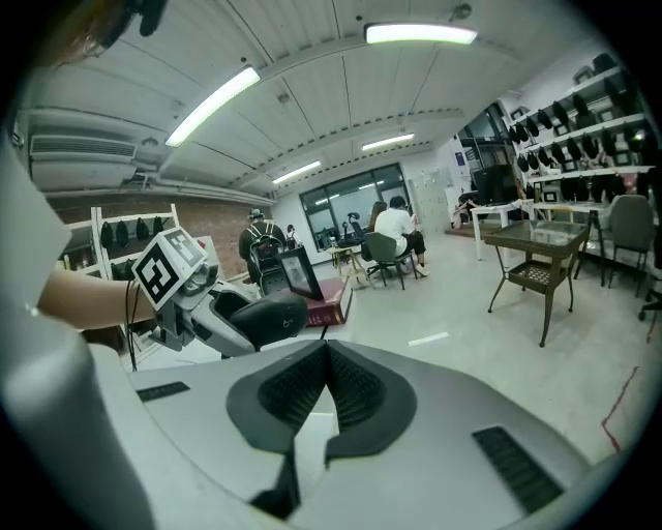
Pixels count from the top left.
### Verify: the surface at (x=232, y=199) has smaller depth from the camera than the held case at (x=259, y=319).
No

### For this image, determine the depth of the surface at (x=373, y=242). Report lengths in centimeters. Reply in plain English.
In this image, the depth of the surface at (x=373, y=242) is roughly 189.0 centimeters.

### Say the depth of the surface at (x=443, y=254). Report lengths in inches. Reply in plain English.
Looking through the camera, the surface at (x=443, y=254) is about 100.6 inches away.

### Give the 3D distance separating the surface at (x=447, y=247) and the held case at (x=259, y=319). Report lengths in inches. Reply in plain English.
Straight-line distance, the surface at (x=447, y=247) to the held case at (x=259, y=319): 142.2 inches.

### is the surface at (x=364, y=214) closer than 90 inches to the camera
No

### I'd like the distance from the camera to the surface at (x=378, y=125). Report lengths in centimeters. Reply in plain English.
In camera coordinates, the surface at (x=378, y=125) has a depth of 249.4 centimeters.

